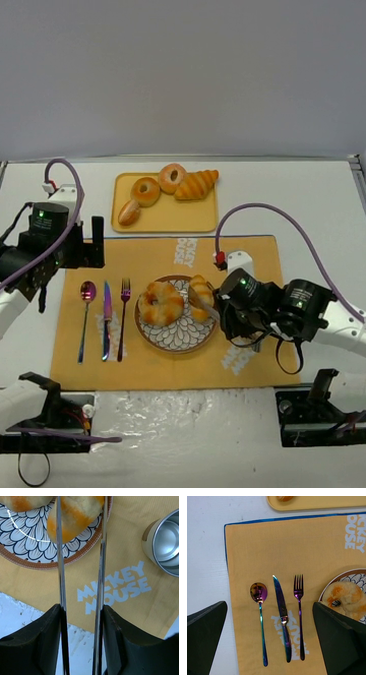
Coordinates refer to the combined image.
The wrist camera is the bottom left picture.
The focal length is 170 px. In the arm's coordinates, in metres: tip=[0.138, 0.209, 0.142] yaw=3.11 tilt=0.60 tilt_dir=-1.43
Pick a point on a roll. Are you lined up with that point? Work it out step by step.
Roll: pixel (76, 509)
Where the gripper would land if it went straight down: (92, 574)
Gap right in the picture: about -0.012 m
Gap up in the picture: about 0.091 m
Picture right, in the arm's axes = (cos(yaw), sin(yaw)) = (cos(3.11), sin(3.11)) = (-1.000, 0.032)
Picture up, in the arm's axes = (-sin(yaw), cos(yaw)) = (-0.032, -1.000)
Move = gap right * picture right + gap up * picture up = -0.012 * (-1.000, 0.032) + 0.091 * (-0.032, -1.000) = (0.009, -0.091) m
New position = tip + move = (0.138, 0.209) + (0.009, -0.091) = (0.147, 0.118) m
Length of the move = sqrt(0.009^2 + (-0.091)^2) = 0.091 m
Lined up (within 0.02 m)? 0.091 >= 0.02, so no
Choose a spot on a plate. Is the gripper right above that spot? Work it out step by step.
Plate: pixel (23, 534)
Where the gripper would land if it went straight down: (92, 574)
Gap right in the picture: about -0.110 m
Gap up in the picture: about 0.068 m
Picture right, in the arm's axes = (cos(yaw), sin(yaw)) = (cos(3.11), sin(3.11)) = (-1.000, 0.032)
Picture up, in the arm's axes = (-sin(yaw), cos(yaw)) = (-0.032, -1.000)
Move = gap right * picture right + gap up * picture up = -0.110 * (-1.000, 0.032) + 0.068 * (-0.032, -1.000) = (0.108, -0.072) m
New position = tip + move = (0.138, 0.209) + (0.108, -0.072) = (0.246, 0.137) m
Length of the move = sqrt(0.108^2 + (-0.072)^2) = 0.130 m
Lined up (within 0.02 m)? 0.130 >= 0.02, so no
